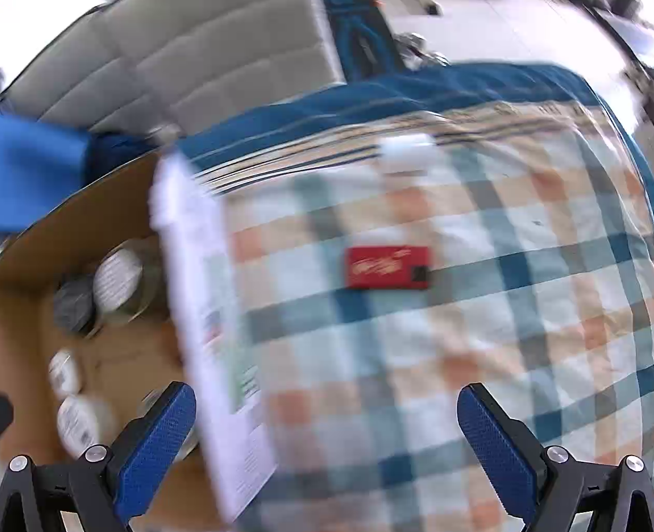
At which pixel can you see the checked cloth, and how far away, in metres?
(483, 356), 0.235 metres

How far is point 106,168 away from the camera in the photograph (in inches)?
25.05

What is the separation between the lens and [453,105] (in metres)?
0.265

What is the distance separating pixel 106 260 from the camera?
23.2 cm

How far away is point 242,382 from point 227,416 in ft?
0.142

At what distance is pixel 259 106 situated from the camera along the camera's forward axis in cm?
67.8

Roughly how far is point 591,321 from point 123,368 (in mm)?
471

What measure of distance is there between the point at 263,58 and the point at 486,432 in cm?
71.1

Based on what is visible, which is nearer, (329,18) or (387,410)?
(387,410)

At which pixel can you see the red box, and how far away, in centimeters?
(388, 267), 25.7 centimeters

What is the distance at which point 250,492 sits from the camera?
169 mm

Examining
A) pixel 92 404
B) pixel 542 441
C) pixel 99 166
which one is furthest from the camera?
pixel 99 166

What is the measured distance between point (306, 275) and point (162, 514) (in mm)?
226

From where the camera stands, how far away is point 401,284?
25.3cm

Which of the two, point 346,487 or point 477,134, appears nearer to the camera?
point 346,487

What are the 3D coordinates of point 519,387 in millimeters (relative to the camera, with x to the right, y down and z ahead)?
(165, 100, 223)

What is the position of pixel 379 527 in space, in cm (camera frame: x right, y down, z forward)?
(4.8, 23.0, 21.2)

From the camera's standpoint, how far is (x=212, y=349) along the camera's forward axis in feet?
0.583

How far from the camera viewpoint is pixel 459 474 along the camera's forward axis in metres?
0.214
